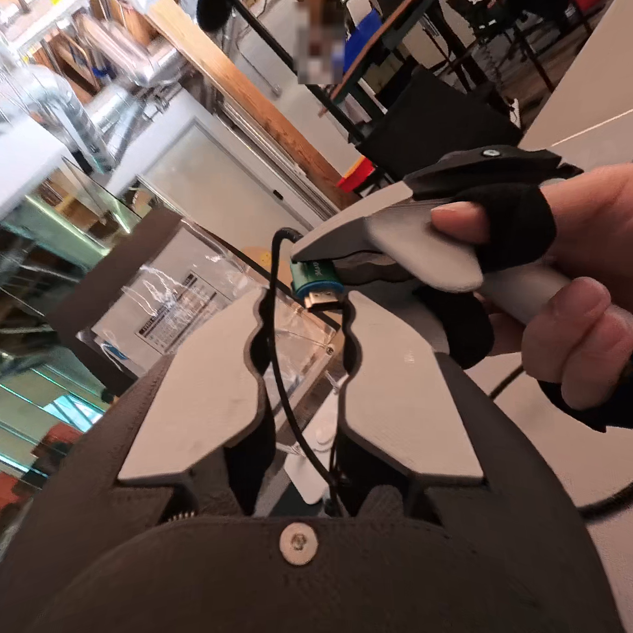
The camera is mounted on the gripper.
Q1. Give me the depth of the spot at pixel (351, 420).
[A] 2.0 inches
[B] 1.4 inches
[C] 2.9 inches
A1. [C] 2.9 inches

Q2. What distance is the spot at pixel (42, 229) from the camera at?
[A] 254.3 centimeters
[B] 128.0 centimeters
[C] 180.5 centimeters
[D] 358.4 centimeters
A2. [D] 358.4 centimeters

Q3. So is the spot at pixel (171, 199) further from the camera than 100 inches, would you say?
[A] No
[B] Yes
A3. [B] Yes

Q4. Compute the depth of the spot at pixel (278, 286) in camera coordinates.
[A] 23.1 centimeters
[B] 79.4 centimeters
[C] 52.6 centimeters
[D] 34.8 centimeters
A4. [C] 52.6 centimeters

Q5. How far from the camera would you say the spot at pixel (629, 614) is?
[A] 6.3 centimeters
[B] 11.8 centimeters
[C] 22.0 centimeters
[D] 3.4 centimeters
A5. [C] 22.0 centimeters

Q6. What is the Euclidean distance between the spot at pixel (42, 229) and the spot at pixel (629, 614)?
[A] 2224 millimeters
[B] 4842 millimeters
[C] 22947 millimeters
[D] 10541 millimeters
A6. [B] 4842 millimeters

